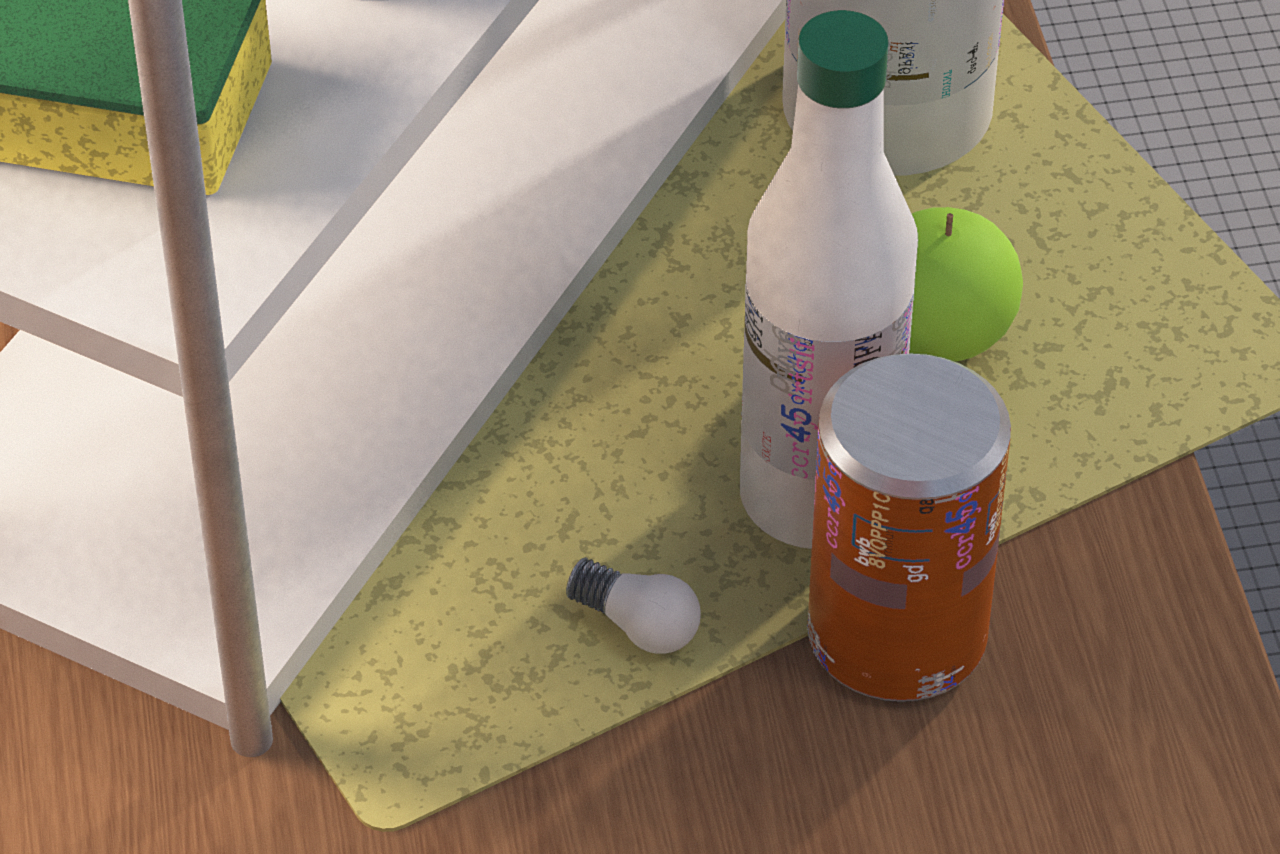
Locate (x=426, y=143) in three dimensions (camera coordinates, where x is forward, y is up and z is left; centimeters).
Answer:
(152.3, 11.6, 8.7)

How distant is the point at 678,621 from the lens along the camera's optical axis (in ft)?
4.422

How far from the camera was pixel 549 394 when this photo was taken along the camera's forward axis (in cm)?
145.1

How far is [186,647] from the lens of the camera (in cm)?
135.1

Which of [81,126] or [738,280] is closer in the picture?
[81,126]

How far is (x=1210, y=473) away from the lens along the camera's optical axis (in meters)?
2.600

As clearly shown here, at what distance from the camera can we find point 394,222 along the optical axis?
1.493m

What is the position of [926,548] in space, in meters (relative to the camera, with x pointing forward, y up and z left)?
(1.282, -0.042, -0.098)

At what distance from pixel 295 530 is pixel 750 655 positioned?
0.176 m

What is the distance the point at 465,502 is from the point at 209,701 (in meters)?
0.136

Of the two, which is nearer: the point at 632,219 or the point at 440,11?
the point at 440,11

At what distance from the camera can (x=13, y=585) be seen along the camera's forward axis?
1370 mm

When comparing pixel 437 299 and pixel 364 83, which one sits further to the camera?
pixel 437 299

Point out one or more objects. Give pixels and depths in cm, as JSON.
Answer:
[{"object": "can", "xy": [906, 525], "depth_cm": 127.3}, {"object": "bulb", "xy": [639, 604], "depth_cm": 134.9}]

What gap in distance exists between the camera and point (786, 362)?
1328 millimetres

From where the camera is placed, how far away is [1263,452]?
261.3cm

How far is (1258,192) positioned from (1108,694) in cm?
148.0

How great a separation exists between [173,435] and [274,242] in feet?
0.664
